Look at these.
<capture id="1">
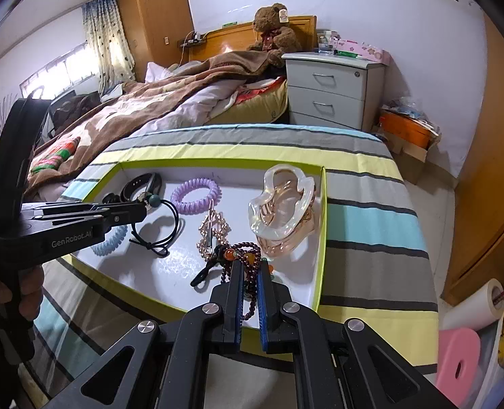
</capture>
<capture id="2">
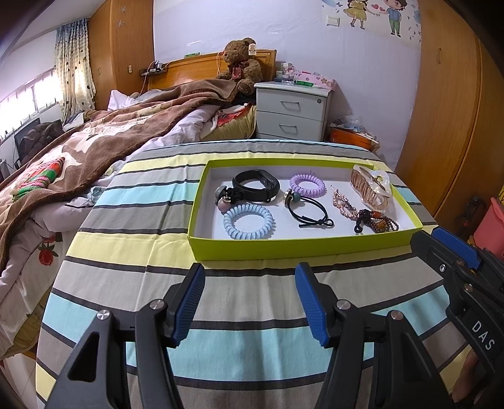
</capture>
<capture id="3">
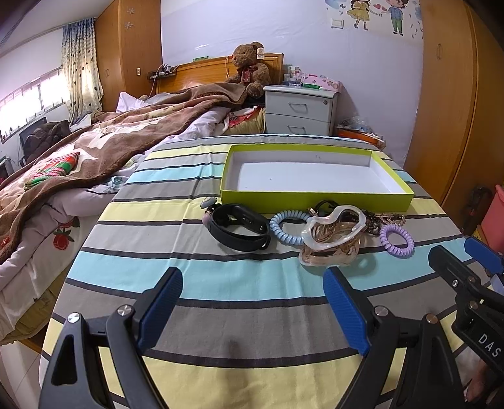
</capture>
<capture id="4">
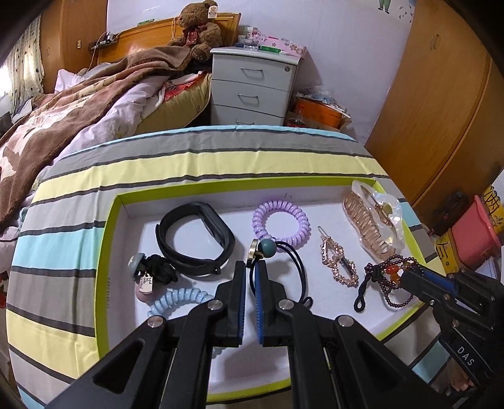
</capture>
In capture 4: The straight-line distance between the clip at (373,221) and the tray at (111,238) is 8.9 inches.
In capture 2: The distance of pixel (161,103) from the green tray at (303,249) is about 47.3 inches.
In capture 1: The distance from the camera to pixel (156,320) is 5.2 inches.
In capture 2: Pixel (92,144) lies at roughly 22.7 inches from the camera.
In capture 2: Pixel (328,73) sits 39.6 inches from the camera.
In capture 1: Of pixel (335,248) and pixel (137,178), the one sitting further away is pixel (137,178).
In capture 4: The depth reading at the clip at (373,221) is 6.1 inches.
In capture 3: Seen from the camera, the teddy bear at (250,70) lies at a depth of 44.3 inches.
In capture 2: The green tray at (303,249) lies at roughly 6.9 inches from the camera.
